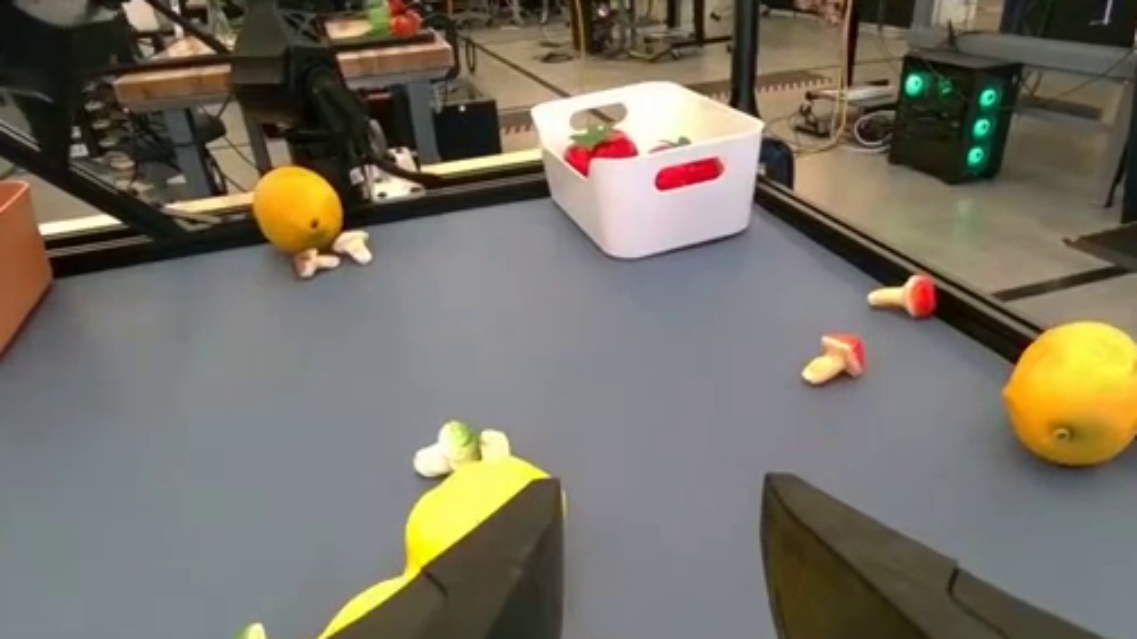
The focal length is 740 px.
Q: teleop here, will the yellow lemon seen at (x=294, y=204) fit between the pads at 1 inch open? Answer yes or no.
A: No.
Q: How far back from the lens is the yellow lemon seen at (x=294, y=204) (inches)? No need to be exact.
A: 23 inches.
